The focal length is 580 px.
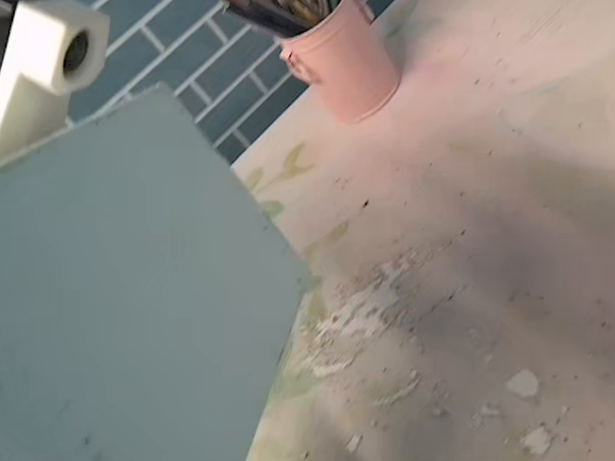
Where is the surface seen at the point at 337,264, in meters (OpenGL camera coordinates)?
(0.032, -0.028, -0.536)

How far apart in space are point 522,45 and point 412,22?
18.3 centimetres

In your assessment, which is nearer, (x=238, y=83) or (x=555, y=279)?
(x=555, y=279)

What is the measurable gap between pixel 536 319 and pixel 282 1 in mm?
421

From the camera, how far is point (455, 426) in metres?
0.381

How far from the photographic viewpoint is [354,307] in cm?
49.6

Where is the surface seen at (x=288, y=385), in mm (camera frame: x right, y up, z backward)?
(-9, -113, -492)

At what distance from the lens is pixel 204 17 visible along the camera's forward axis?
2.395 ft

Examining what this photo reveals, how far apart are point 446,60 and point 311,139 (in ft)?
0.578

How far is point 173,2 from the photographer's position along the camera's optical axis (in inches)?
27.92

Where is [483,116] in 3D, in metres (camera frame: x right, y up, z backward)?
(0.169, 0.100, -0.530)

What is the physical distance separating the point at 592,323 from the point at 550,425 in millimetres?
67

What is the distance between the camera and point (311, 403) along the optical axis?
467 mm

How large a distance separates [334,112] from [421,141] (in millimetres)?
132

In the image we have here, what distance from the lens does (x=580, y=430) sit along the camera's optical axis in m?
0.329

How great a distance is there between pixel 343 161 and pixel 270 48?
240mm

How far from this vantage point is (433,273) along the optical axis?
1.521ft

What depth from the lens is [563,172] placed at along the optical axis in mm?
437

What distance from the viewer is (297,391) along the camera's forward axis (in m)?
0.482
